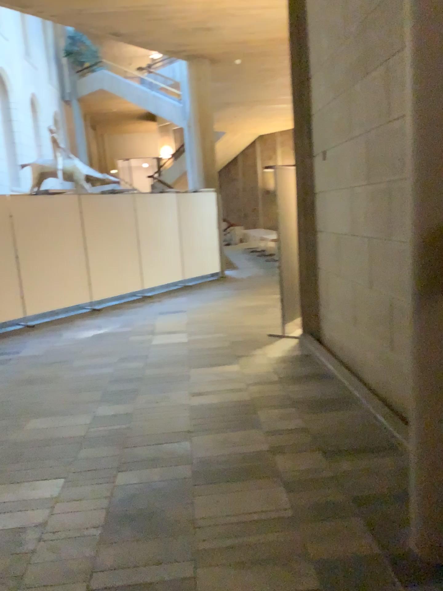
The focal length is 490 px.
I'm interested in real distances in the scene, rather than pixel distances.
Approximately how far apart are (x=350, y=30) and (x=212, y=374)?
3.07 m

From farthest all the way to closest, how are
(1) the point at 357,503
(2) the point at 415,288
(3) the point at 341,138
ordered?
(3) the point at 341,138 → (1) the point at 357,503 → (2) the point at 415,288

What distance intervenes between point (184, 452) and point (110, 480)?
49 cm

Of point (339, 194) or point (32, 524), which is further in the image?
point (339, 194)

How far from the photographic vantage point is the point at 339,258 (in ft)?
14.7

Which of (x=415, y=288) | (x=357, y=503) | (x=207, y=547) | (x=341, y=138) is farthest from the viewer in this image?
(x=341, y=138)

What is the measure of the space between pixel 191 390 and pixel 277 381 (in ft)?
2.45

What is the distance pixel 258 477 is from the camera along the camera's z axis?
2.76 m

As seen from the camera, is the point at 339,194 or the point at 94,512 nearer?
the point at 94,512

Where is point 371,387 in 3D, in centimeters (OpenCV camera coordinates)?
(120, 78, 386)

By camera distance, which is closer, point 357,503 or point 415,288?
point 415,288

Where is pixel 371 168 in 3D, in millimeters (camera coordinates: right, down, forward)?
(1096, -874, 3533)

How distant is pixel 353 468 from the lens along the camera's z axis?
9.09 ft

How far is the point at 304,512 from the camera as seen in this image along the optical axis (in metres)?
2.41

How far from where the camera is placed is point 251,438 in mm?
3229

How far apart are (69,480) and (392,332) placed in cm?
231

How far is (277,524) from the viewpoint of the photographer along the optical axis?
92.4 inches

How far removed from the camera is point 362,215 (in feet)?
12.5

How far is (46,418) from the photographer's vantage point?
3.79 metres

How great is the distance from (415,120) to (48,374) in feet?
13.7

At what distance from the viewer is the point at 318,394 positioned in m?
3.89

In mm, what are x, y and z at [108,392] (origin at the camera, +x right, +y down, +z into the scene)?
(-974, 898, 4230)

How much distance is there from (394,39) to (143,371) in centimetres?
343
